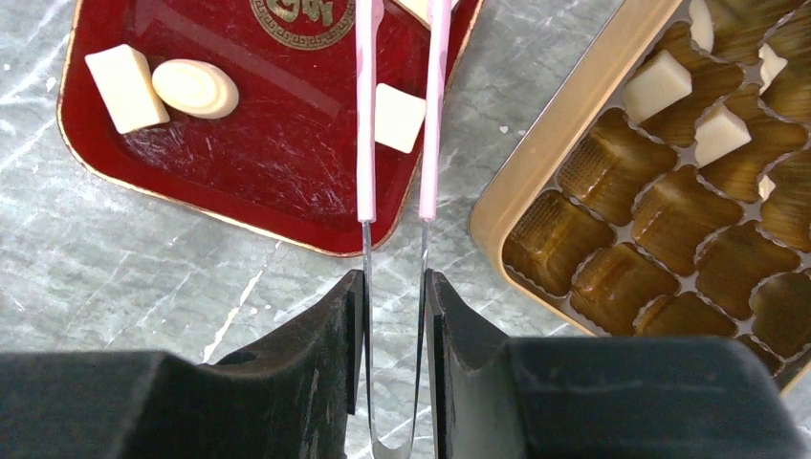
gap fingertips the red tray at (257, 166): 11.8 cm
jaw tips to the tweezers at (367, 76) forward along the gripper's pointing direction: 4.0 cm
